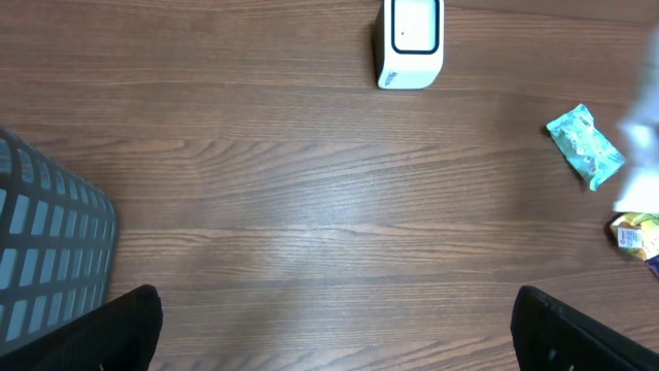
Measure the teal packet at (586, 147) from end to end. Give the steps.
Actual size ~ 12.0 cm
Edge pixels: (563, 115), (609, 177)
Size in pixels = sqrt((609 - 563)**2 + (177 - 115)**2) = 77 px
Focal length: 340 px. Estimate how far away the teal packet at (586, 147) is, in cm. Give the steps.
Depth = focal length * actual size / size in pixels = 340 * 12.0 / 77 = 53.0 cm
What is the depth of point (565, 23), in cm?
61.1
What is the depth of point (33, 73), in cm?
45.3
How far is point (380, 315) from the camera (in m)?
0.459
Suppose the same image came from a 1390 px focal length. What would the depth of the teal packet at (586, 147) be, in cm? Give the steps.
Depth = focal length * actual size / size in pixels = 1390 * 12.0 / 77 = 216.6 cm
